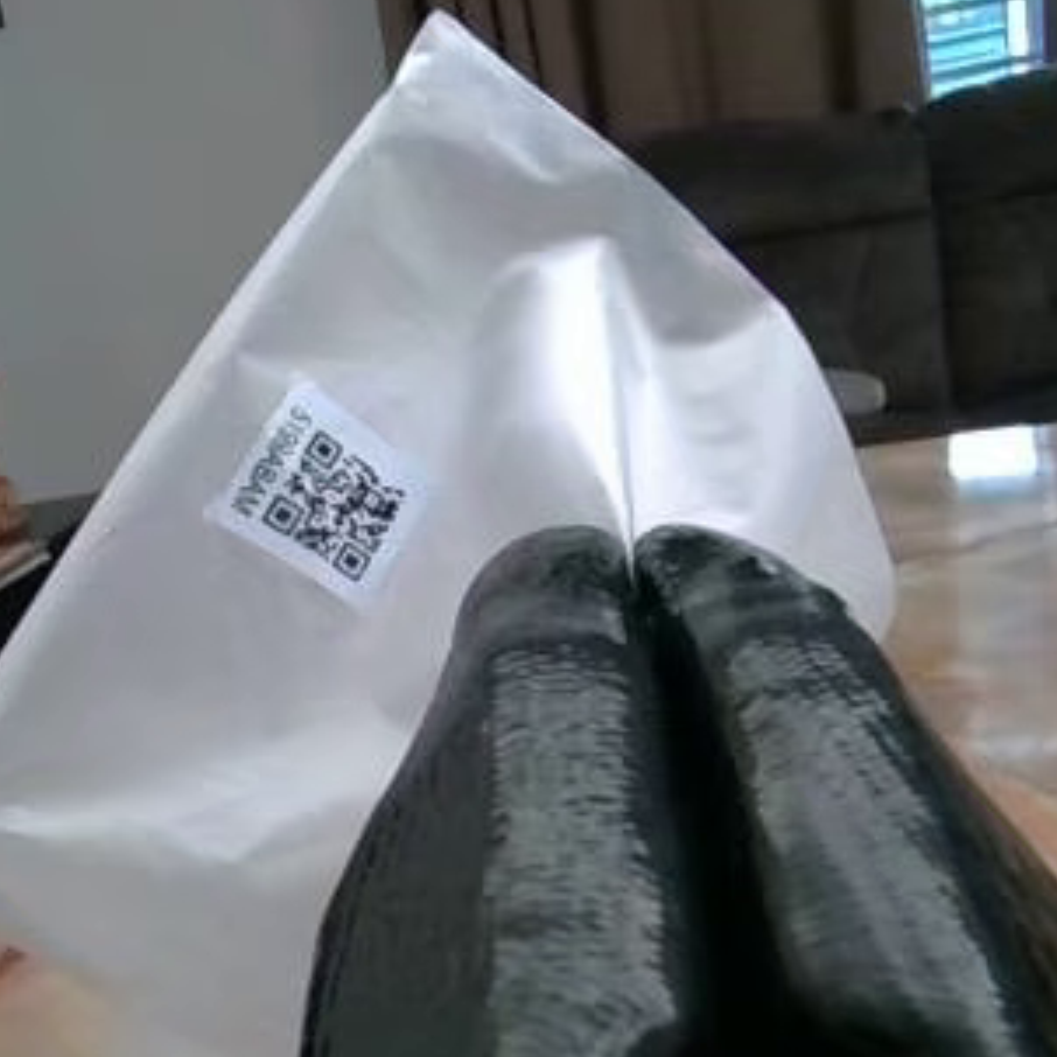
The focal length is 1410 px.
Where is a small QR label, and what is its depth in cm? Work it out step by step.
Position in the image: (323, 495)
Edge pixels: (254, 447), (400, 544)
Span in pixels = sqrt((400 - 254)^2 + (544 - 447)^2) = 175 px
True span ≈ 1.5 cm
Depth = focal length * true span / span in pixels = 1410 * 1.5 / 175 = 12.1 cm
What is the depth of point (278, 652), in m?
0.122
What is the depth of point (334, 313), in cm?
13.1
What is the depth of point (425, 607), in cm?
12.5
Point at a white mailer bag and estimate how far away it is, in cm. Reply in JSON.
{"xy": [484, 344], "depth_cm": 13.5}
